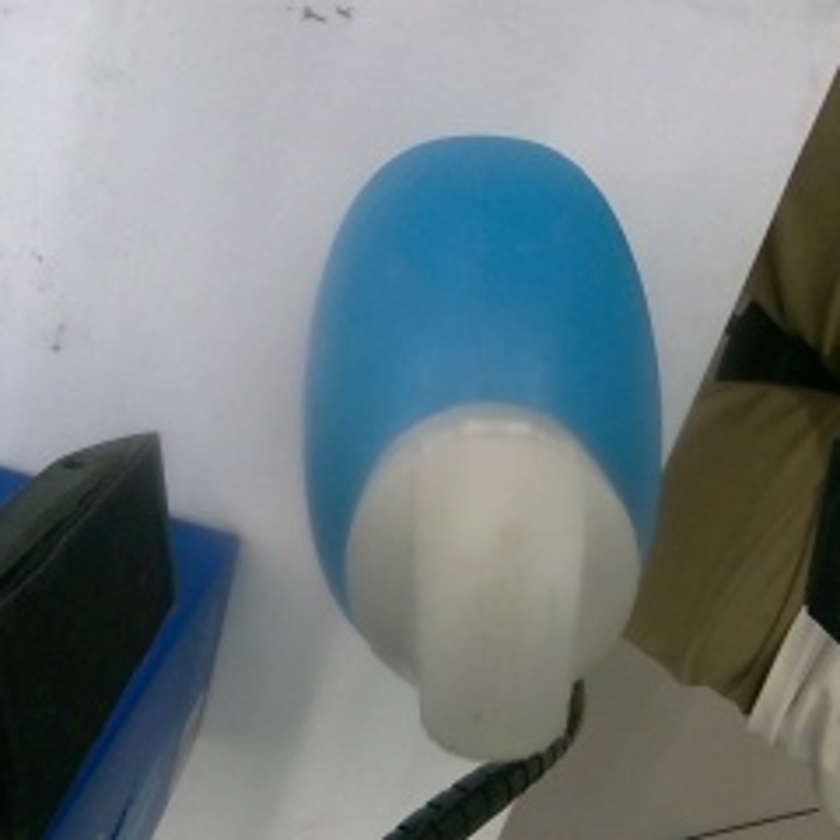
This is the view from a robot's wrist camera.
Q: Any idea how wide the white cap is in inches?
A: 1.3 in.
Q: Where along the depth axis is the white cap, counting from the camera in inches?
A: 3.1 in.
